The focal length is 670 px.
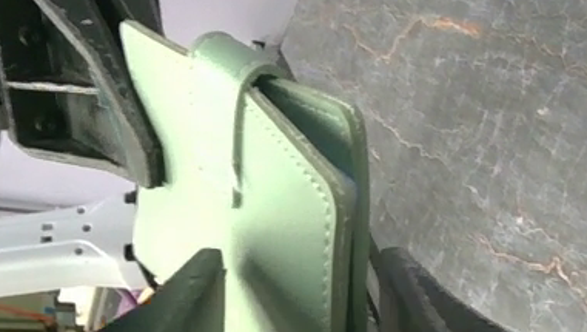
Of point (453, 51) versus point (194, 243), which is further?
point (453, 51)

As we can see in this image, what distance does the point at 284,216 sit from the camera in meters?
0.123

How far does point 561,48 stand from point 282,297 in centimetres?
27.3

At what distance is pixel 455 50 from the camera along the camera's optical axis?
42.9 cm

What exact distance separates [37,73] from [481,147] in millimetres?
260

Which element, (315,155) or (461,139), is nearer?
(315,155)

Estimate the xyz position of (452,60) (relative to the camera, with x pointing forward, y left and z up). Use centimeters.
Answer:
(43.0, -10.3, 6.7)

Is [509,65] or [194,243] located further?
[509,65]

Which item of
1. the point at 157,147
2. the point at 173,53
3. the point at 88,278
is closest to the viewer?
the point at 173,53

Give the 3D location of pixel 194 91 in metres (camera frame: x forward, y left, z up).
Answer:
(0.148, 0.022, 0.016)

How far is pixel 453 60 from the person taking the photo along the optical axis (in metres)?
0.430

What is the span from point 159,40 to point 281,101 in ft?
0.160

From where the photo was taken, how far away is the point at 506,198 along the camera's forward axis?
368 mm

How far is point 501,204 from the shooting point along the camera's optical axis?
1.216 ft

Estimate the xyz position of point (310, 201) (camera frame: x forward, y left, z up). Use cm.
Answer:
(11.3, -0.3, -0.6)

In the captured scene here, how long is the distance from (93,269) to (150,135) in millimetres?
340

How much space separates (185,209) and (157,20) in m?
0.070

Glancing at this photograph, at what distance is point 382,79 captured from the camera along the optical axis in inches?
20.06

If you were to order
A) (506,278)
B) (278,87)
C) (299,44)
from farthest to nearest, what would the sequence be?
(299,44)
(506,278)
(278,87)

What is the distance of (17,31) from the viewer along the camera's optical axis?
0.719 feet

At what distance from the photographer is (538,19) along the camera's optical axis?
364 millimetres

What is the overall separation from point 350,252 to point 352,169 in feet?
0.045

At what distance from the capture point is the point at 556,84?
344 mm
